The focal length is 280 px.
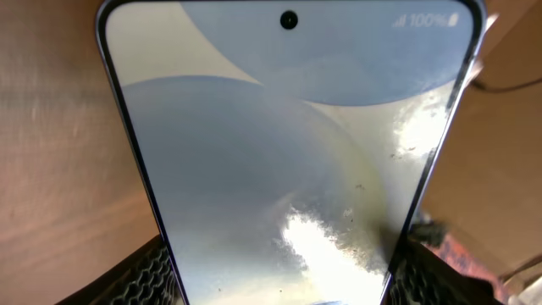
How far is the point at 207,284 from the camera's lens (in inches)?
3.79

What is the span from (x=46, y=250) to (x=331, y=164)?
21.1 centimetres

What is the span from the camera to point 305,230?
8.3 centimetres

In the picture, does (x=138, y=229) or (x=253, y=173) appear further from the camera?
(x=138, y=229)

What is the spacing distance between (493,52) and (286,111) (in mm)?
878

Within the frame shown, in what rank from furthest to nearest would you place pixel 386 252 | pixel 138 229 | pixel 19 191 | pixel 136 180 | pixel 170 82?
pixel 138 229 → pixel 136 180 → pixel 19 191 → pixel 386 252 → pixel 170 82

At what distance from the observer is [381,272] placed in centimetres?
8.4

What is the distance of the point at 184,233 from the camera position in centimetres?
8.3

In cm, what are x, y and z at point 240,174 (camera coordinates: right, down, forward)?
(-0.8, 0.6, 7.3)

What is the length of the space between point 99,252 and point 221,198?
8.13 inches

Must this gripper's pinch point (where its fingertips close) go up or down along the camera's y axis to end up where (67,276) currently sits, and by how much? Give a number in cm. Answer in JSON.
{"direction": "down", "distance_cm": 6.6}

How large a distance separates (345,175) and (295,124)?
0.020 metres

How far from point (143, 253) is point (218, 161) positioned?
3.4 cm

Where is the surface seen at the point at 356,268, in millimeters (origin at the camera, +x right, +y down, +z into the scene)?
(28, 38, 90)

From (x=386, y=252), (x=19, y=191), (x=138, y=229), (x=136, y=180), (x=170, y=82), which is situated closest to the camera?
(x=170, y=82)

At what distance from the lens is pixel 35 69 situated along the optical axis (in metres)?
0.108

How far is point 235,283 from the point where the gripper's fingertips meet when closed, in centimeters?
1.7

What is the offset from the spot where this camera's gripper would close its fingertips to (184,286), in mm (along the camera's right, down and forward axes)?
(-30, 14, 1)

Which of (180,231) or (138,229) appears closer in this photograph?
(180,231)

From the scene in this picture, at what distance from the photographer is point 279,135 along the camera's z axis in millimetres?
67

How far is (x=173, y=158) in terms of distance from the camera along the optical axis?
70mm

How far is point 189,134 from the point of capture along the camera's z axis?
0.219 feet

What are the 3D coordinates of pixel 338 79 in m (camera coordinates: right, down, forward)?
(0.014, -0.016, 0.060)

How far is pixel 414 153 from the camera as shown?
68mm

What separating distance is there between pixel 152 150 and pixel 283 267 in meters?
0.056

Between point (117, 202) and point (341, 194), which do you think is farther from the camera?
point (117, 202)

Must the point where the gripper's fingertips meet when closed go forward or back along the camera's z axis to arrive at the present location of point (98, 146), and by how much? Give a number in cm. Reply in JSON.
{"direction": "forward", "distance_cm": 5.6}
